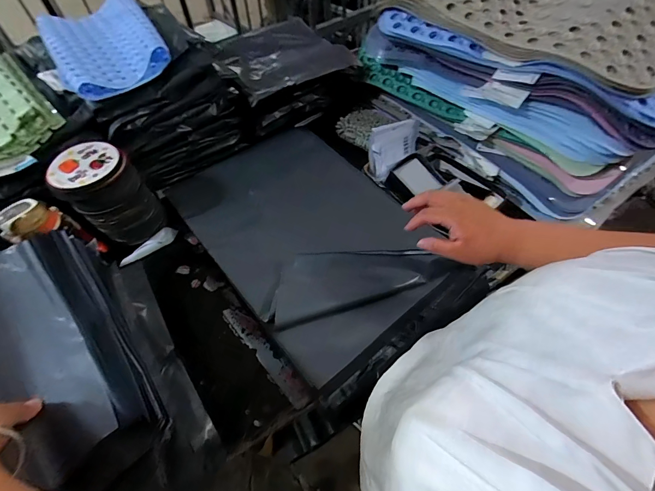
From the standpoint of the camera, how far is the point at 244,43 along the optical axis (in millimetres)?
937

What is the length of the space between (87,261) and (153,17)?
625 mm

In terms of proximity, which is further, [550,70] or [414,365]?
[550,70]

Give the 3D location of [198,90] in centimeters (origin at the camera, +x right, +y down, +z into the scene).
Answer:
(-29.1, -35.0, 74.9)

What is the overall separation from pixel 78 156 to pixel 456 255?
28.20 inches

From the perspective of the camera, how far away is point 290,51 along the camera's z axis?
3.138ft

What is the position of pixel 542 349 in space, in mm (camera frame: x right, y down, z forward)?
(143, 70, 222)

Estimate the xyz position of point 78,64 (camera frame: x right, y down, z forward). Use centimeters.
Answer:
(-49.6, -36.1, 66.2)

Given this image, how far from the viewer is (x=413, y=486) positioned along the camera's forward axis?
0.199m

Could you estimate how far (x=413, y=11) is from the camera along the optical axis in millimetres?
759

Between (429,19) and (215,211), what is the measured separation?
64.5 cm

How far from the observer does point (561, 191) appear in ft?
2.437

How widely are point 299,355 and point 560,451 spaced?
0.443 meters

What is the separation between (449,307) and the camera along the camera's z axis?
0.634 metres

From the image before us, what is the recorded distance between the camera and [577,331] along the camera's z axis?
21.5 cm

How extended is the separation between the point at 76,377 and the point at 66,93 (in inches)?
24.34

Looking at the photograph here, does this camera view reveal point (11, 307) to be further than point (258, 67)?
No

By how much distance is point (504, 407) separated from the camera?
0.665 feet

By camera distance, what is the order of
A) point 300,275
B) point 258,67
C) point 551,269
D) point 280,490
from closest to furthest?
point 551,269
point 300,275
point 258,67
point 280,490

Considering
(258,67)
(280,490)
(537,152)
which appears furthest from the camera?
(280,490)

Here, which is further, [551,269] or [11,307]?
[11,307]

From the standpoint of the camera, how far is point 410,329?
1.980 feet

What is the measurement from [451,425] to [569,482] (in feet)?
0.210
